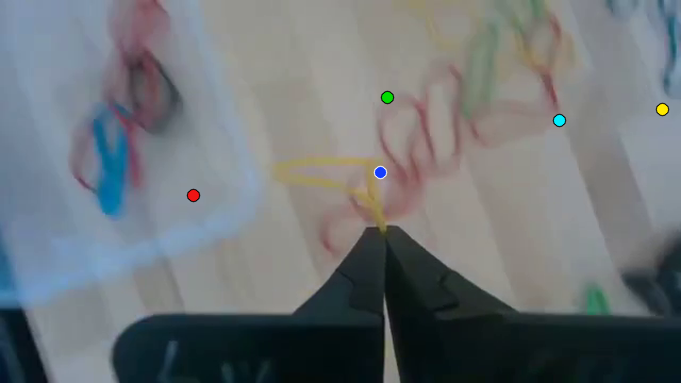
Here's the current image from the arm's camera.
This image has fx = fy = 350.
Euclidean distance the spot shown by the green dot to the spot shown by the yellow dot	10.0 inches
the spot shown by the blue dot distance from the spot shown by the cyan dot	6.4 inches
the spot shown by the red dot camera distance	9.5 inches
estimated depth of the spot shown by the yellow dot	12.1 inches
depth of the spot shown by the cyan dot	11.4 inches
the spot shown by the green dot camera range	10.5 inches
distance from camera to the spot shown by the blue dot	10.3 inches
